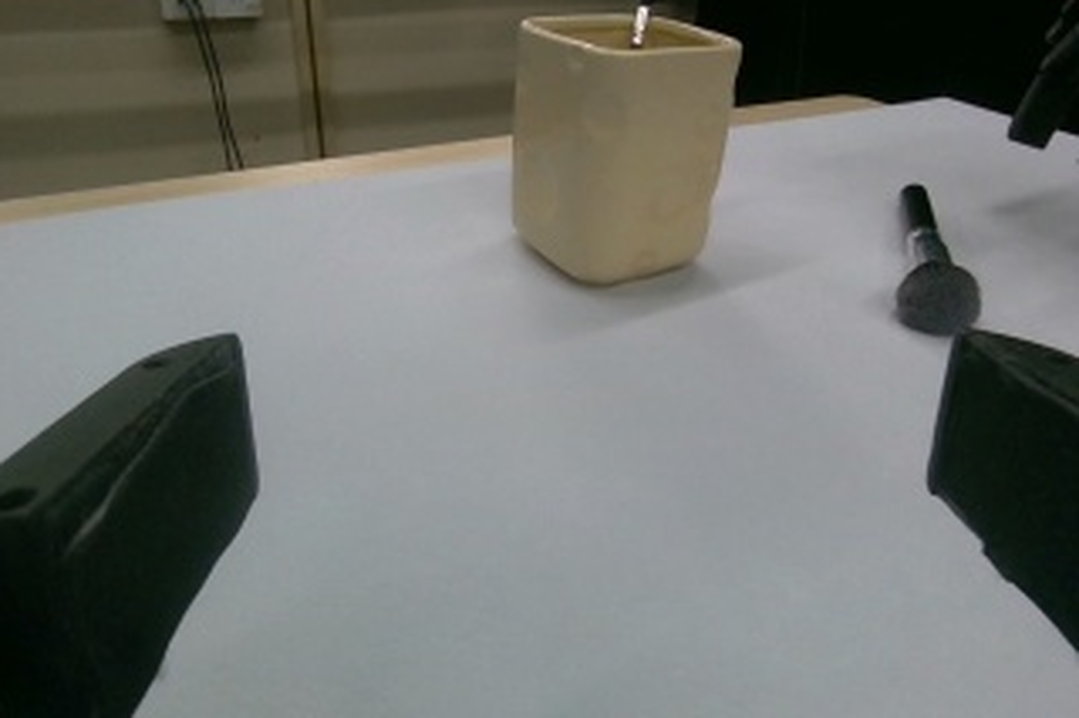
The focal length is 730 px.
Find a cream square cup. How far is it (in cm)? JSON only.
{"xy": [622, 109], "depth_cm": 29.8}
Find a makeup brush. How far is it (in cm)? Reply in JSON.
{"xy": [939, 291], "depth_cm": 32.0}
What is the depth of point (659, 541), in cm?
21.7
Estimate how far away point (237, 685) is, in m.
0.173
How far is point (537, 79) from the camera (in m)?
0.324
